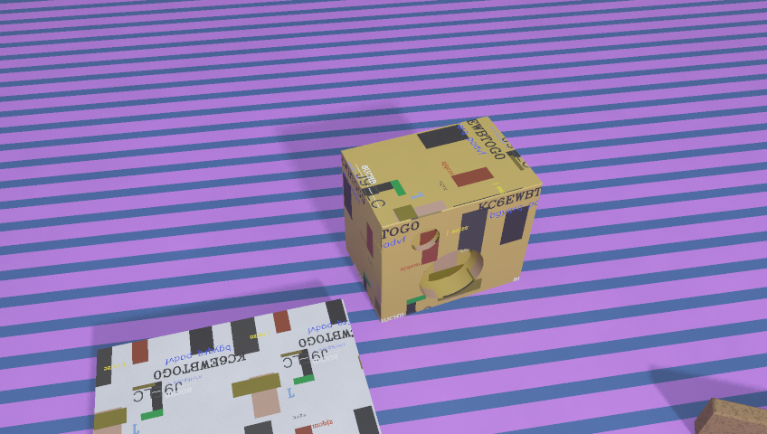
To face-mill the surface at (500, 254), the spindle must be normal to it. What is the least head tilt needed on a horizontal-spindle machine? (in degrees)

0

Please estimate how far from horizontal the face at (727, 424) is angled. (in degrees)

90

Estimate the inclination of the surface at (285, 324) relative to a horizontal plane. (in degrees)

0

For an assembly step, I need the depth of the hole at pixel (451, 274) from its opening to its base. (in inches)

0.5

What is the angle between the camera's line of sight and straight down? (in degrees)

45

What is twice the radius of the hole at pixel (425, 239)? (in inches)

0.6

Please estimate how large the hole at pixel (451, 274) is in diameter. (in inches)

1.4

